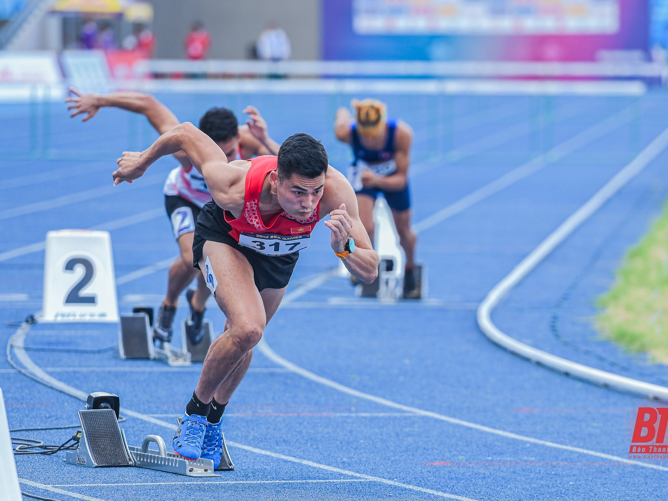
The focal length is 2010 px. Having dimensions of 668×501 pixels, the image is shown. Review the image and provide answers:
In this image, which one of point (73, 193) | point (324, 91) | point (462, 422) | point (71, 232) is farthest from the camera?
point (324, 91)

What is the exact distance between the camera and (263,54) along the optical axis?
68271 millimetres

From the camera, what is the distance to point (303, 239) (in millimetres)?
9236

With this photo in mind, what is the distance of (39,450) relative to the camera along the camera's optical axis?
9871 mm

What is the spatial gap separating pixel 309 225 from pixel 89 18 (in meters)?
63.8

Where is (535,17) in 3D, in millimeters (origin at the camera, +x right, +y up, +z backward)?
(7132, 8269, -71196)

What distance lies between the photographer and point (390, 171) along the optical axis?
59.0 feet

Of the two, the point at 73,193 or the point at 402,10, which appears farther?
the point at 402,10

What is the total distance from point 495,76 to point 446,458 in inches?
2421

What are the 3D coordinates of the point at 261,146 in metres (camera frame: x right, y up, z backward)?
(-0.51, 0.73, -14.13)

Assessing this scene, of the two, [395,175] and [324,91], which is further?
[324,91]

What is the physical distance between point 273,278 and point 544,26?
6294 centimetres

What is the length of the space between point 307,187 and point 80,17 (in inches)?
2537

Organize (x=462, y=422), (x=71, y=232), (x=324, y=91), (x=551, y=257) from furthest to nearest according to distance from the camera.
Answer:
(x=324, y=91) → (x=551, y=257) → (x=71, y=232) → (x=462, y=422)

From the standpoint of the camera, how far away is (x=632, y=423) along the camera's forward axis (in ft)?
38.9

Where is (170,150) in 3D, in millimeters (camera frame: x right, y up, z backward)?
(-768, 467, -9436)

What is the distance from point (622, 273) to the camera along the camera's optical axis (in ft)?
70.3

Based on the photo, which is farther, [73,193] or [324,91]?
[324,91]

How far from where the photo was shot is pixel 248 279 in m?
9.20

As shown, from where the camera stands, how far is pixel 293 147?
837cm

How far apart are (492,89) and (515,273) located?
58.6 feet

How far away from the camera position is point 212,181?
8.98 metres

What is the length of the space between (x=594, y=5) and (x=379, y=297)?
53.5 m
